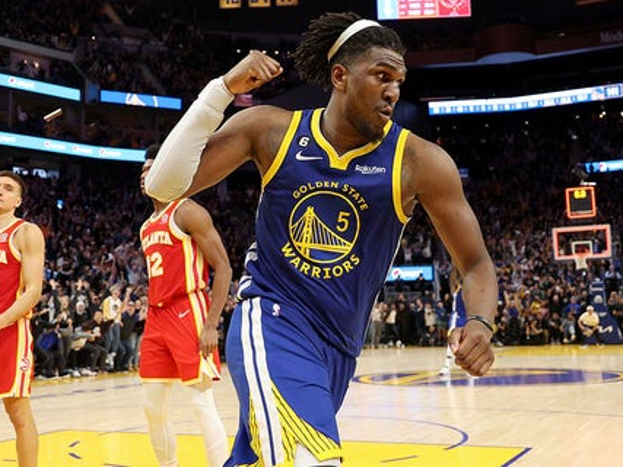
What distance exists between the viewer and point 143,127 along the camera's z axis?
113 ft

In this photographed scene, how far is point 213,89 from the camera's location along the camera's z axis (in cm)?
258

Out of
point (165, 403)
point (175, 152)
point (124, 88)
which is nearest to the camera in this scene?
point (175, 152)

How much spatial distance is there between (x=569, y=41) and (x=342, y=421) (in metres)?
26.9

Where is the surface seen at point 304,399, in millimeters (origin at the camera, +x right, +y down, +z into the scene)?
(-23, 522, 2488)

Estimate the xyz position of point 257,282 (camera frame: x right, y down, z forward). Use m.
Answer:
(-0.19, 0.17, 2.80)

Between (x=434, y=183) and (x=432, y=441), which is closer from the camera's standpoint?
(x=434, y=183)

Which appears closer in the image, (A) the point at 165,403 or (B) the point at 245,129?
(B) the point at 245,129

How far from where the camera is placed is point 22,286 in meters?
5.11

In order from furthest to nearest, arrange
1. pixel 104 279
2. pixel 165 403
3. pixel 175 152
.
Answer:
pixel 104 279
pixel 165 403
pixel 175 152

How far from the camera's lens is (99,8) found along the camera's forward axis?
113ft

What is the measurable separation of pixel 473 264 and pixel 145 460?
14.5ft

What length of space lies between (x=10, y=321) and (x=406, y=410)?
5363 mm

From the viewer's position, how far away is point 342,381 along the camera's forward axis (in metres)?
2.83

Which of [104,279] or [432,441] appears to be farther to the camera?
[104,279]

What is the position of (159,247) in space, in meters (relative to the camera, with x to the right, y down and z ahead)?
(-1.03, 0.09, 5.41)

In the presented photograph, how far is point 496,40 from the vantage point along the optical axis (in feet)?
103

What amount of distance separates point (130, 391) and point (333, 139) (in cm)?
1043

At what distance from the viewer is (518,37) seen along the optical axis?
31.3 metres

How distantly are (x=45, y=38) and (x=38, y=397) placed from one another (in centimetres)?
2198

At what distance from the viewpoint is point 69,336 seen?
15.5 m

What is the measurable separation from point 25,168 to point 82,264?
31.7ft

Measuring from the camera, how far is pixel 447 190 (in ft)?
9.16
